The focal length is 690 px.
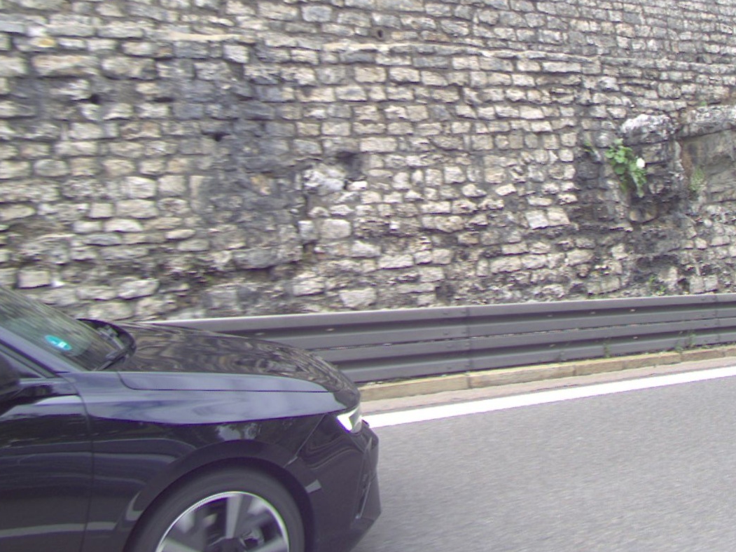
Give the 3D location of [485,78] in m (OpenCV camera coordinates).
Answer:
(1.45, -2.34, 8.32)

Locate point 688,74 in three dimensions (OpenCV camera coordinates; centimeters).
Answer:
(496, -300, 1031)

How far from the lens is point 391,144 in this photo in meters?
7.49

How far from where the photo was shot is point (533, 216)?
27.2ft

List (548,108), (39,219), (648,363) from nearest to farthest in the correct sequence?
1. (39,219)
2. (648,363)
3. (548,108)

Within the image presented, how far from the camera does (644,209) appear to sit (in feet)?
31.0

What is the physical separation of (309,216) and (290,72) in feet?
4.77

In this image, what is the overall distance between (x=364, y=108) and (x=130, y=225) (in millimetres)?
2749

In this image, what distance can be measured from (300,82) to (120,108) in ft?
5.91

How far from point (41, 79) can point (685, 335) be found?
7669mm

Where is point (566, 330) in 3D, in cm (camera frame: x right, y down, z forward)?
(221, 59, 761)

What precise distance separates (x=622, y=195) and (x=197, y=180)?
5704mm

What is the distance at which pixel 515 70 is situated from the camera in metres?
8.53

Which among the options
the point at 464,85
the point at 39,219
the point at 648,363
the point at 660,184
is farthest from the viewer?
the point at 660,184

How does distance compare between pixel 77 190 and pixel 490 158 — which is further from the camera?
pixel 490 158

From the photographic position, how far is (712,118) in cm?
1000

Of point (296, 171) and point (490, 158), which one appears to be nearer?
point (296, 171)

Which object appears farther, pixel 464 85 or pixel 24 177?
pixel 464 85

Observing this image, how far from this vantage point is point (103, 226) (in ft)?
19.7

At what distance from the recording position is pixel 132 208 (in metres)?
6.13

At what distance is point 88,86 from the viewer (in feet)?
19.9

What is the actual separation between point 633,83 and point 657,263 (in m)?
2.48

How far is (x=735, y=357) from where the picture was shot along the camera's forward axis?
8079 millimetres
